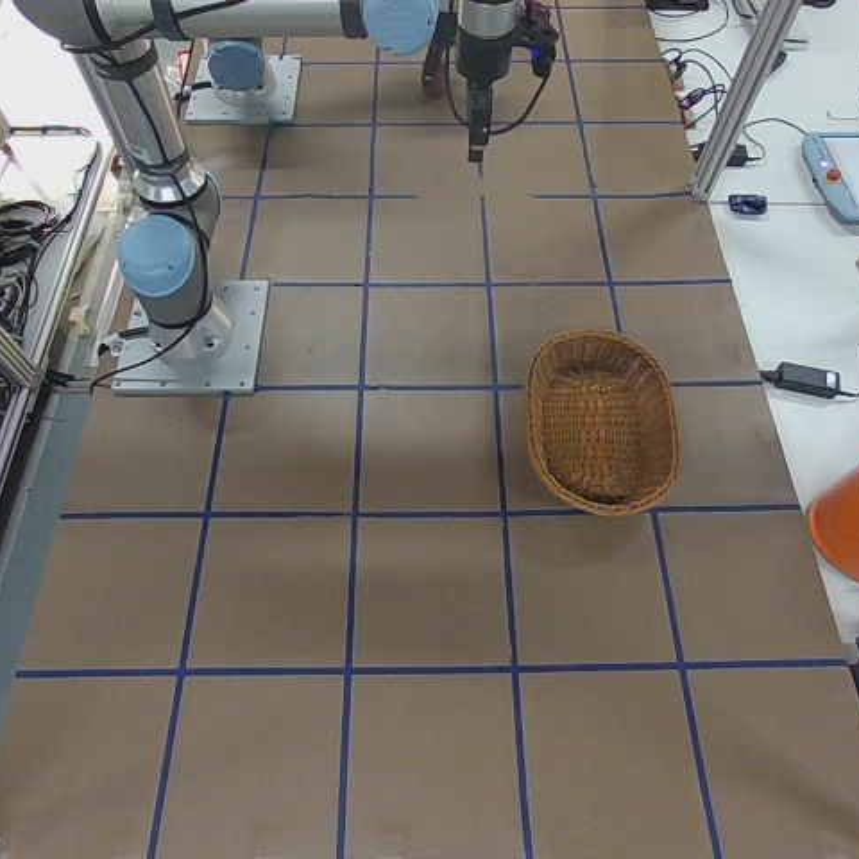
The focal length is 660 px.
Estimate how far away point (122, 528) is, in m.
1.055
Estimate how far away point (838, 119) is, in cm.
166.6
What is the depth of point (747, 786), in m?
0.869
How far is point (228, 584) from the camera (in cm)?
100.9
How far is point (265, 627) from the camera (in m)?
0.978
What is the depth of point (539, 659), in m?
0.952
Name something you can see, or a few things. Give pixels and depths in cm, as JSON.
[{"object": "black power brick", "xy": [786, 374], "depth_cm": 126.6}, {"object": "woven wicker basket", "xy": [602, 405], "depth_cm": 114.1}, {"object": "small blue device", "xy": [743, 203], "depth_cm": 149.5}, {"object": "aluminium frame rail", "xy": [768, 38], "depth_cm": 110.2}]
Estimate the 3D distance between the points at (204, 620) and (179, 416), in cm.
36.6
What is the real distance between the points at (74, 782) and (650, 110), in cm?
172.6
